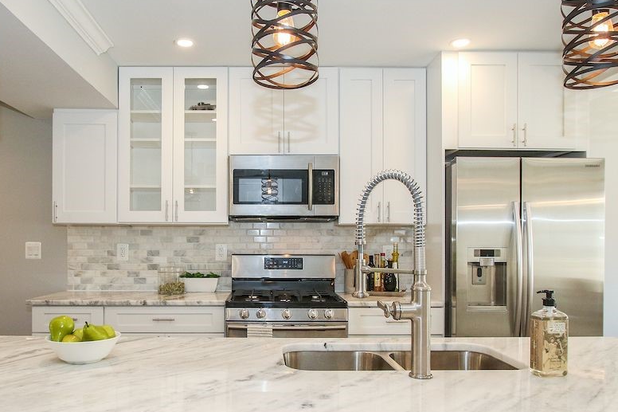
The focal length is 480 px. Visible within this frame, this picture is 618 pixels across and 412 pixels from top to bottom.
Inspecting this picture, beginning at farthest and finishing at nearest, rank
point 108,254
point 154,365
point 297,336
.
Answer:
1. point 108,254
2. point 297,336
3. point 154,365

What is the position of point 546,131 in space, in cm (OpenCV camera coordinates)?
(155, -47, 327)

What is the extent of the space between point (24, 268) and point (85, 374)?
2793 mm

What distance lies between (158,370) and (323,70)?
2602 mm

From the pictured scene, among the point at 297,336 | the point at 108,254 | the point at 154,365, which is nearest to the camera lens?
the point at 154,365

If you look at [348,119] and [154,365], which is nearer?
[154,365]

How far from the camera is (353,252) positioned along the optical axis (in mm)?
3648

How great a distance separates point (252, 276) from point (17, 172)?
1988 millimetres

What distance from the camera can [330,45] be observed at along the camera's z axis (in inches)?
122

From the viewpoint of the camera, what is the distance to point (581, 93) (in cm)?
332

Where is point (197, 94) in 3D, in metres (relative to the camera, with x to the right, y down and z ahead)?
(-0.80, -0.78, 3.45)

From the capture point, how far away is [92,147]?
3349 mm

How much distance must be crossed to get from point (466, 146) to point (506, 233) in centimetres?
62

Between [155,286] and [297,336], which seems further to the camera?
[155,286]

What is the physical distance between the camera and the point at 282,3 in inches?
53.6

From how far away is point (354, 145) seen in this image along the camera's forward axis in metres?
3.43

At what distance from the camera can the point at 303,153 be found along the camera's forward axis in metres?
3.39

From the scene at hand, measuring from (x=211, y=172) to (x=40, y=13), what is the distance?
1.44 meters

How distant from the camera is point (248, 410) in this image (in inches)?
40.7

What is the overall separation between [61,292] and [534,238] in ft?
11.0

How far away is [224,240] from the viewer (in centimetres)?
366

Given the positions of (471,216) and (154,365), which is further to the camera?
(471,216)

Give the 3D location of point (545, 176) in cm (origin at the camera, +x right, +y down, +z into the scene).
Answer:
(146, -17, 306)
